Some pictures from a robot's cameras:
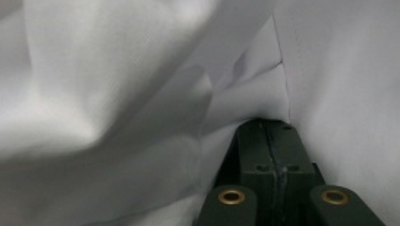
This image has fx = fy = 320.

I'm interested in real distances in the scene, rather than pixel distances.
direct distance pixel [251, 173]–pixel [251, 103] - 0.03 meters
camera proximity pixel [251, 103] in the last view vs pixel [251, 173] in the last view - Pixel [251, 173] in the last view
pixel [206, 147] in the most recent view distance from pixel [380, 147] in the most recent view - 0.06 meters
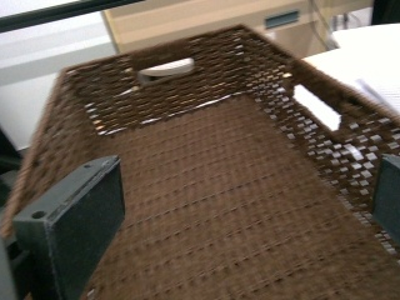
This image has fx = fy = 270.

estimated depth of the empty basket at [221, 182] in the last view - 0.32 meters
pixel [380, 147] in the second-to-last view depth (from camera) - 0.10 meters
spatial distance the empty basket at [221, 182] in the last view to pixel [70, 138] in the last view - 0.18 meters
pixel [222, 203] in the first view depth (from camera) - 0.07 meters
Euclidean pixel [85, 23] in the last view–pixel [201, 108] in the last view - 1.11 meters
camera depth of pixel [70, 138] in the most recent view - 0.31 meters
